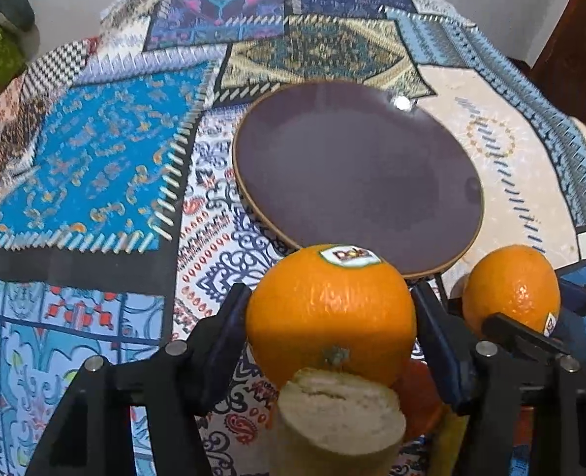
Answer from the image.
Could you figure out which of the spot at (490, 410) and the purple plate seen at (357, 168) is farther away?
the purple plate seen at (357, 168)
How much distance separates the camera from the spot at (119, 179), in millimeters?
199 millimetres
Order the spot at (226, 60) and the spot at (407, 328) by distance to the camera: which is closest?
the spot at (407, 328)
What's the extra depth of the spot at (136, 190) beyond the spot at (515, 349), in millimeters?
89 millimetres
